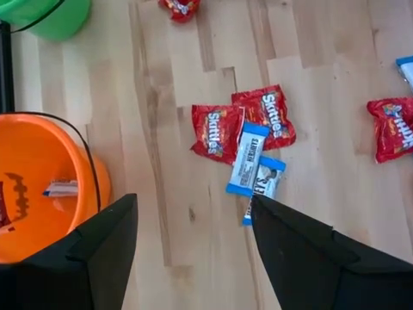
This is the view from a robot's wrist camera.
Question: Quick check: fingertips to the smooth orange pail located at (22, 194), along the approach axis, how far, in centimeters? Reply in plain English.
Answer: The forward offset of the smooth orange pail located at (22, 194) from the gripper's fingertips along the gripper's pointing direction is 25.6cm.

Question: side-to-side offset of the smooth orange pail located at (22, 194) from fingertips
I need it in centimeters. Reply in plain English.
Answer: To line the gripper up with the smooth orange pail located at (22, 194), it needs to move 22.1cm to the left.

